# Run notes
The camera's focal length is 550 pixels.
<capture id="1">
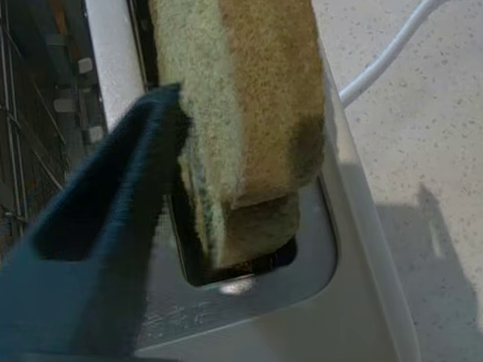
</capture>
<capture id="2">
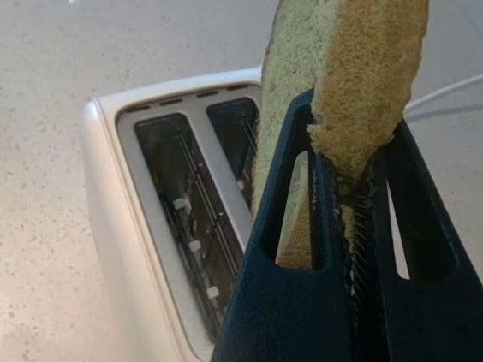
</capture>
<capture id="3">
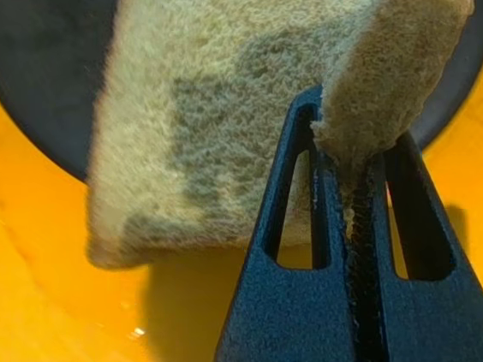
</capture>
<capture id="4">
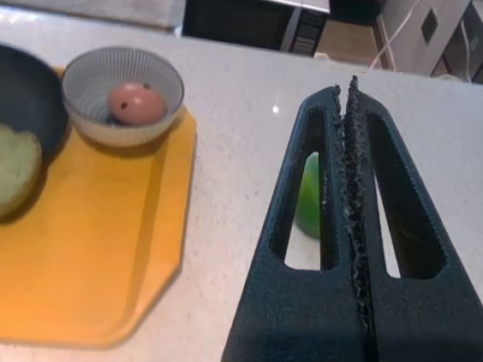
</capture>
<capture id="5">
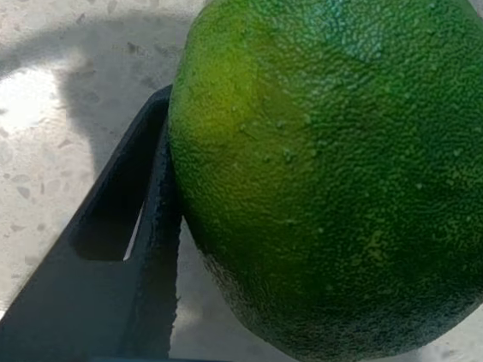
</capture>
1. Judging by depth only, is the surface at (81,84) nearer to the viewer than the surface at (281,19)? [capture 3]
no
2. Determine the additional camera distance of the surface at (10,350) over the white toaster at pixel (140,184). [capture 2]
104 mm
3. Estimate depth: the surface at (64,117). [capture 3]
194 mm
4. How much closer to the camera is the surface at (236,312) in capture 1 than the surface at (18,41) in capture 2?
388 mm
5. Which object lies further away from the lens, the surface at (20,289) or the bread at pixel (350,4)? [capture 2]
the surface at (20,289)
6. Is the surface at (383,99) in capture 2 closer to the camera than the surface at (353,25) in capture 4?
yes
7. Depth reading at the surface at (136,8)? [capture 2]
575 mm
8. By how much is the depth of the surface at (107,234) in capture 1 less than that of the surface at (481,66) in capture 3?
108 mm
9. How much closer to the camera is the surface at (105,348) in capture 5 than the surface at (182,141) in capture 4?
480 mm
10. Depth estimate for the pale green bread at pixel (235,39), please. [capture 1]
91 mm
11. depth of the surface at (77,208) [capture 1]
89 mm
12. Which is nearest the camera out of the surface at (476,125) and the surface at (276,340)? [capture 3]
the surface at (276,340)
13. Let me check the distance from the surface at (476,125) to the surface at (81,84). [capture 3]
150 mm
